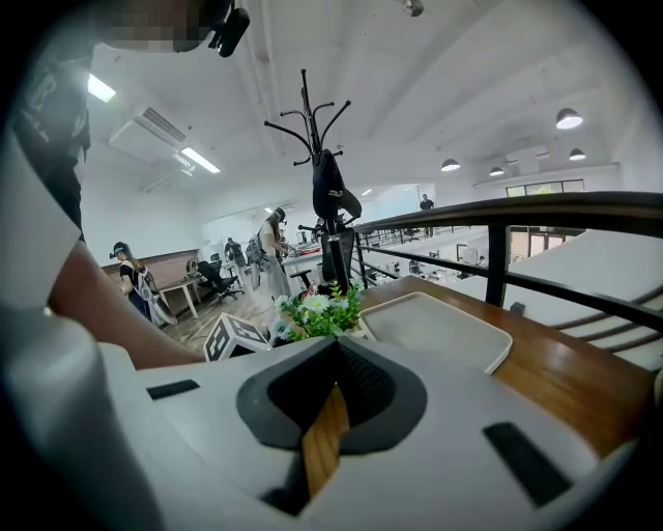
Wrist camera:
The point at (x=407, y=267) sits 14 ft from the camera.
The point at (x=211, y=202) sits 12 ft from the camera.
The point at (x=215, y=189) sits 11 ft from the camera.
